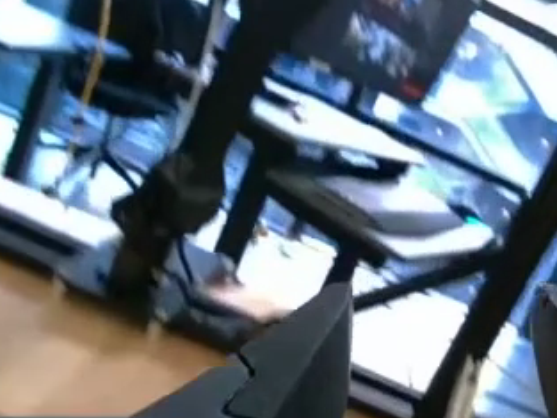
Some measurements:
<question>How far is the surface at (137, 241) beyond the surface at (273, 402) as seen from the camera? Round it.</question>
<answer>The gap is 0.6 m.</answer>
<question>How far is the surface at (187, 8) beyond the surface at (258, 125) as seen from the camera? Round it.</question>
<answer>The gap is 1.6 m.</answer>
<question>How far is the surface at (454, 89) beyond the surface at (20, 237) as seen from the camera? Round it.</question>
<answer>The gap is 2.7 m.</answer>
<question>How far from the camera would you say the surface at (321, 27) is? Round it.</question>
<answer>1.2 m from the camera.</answer>
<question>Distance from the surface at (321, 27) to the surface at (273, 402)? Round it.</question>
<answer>About 1.2 m.</answer>
